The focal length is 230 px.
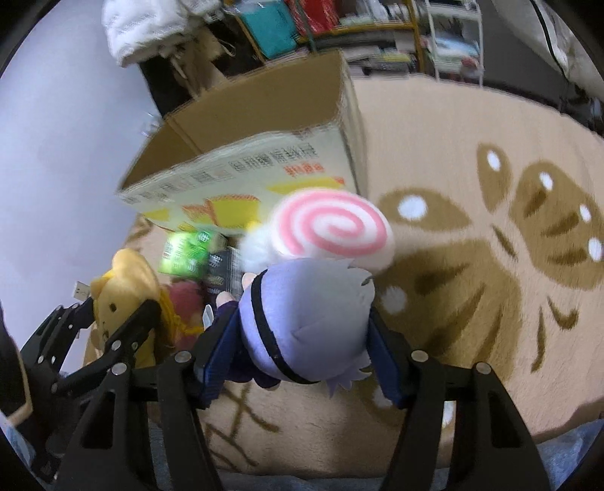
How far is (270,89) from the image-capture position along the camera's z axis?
0.207 metres

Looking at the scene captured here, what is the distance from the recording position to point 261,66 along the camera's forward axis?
854 mm

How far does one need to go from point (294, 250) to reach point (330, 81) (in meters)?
0.190

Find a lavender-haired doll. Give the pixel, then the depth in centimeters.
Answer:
(305,321), 9.2 centimeters

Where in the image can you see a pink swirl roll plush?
(332,226)

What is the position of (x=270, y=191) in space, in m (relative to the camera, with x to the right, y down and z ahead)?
(-0.021, -0.040, 0.154)

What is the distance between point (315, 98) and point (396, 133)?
109 millimetres

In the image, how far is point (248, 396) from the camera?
178 millimetres

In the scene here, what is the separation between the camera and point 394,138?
24.1 cm

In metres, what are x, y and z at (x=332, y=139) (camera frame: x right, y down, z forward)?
(0.015, -0.056, 0.106)

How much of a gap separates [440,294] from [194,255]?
230 mm

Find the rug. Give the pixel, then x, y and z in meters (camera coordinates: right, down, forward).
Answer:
(471, 264), at (0.141, 0.011, 0.156)

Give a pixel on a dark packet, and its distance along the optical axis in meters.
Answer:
[223, 272], 0.201 meters

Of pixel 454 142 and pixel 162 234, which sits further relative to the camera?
pixel 162 234

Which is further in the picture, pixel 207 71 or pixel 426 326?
pixel 207 71

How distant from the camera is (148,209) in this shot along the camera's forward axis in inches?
7.63

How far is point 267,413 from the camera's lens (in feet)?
0.542

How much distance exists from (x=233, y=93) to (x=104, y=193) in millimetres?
1054

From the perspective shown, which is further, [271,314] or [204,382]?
[271,314]

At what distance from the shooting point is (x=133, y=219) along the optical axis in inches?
38.51

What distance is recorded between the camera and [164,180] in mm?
147
